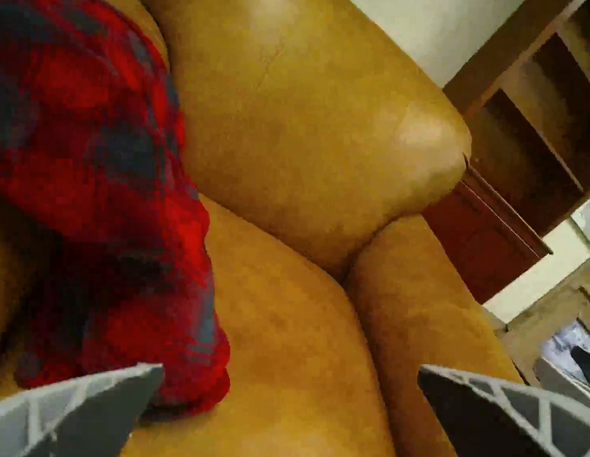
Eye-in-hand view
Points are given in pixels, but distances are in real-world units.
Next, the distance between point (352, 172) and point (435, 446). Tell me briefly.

About 0.520 m.

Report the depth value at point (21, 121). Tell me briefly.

Estimated at 0.227 m.

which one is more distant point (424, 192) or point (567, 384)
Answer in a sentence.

Point (424, 192) is further away.

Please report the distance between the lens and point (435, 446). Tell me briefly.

Looks like 0.500 m.

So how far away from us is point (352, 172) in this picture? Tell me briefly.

About 0.803 m.

